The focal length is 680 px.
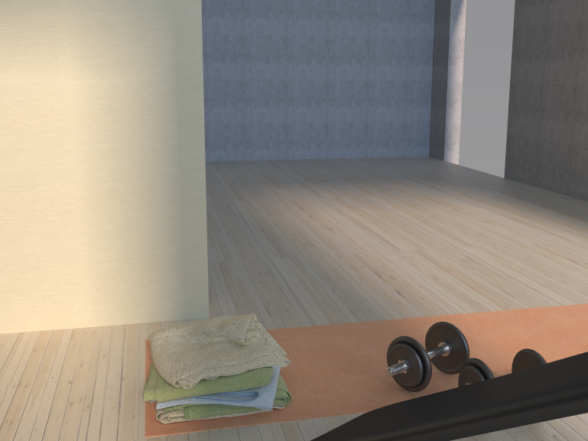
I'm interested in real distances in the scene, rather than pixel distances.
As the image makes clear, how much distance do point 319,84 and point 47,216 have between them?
5783 mm

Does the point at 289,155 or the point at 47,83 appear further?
the point at 289,155

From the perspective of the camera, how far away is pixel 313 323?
2722 mm

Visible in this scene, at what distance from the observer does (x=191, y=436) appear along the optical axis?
1880 mm

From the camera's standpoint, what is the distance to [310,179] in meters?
6.55

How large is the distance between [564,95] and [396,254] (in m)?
2.79

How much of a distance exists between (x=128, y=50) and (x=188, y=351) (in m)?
1.16

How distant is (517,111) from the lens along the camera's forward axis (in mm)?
6364

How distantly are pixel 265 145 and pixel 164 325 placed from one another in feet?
17.9

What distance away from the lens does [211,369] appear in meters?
1.91

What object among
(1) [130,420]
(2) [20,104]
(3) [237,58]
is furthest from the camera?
(3) [237,58]

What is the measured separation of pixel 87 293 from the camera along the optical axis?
105 inches

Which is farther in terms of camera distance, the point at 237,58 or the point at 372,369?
the point at 237,58

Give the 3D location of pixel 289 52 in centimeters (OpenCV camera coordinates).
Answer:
(-5, -195, 785)

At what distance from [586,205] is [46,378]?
14.3 ft

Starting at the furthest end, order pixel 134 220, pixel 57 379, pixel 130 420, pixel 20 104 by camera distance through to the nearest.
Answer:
pixel 134 220 → pixel 20 104 → pixel 57 379 → pixel 130 420

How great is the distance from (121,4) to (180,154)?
583 mm

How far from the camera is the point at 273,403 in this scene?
195 centimetres

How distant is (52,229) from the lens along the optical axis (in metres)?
2.59

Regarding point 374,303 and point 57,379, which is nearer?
point 57,379

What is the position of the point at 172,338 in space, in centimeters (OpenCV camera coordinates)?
(-38, 37, 212)

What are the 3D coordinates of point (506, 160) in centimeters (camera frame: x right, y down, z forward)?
(209, -59, 660)

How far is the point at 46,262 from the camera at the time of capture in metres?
2.61
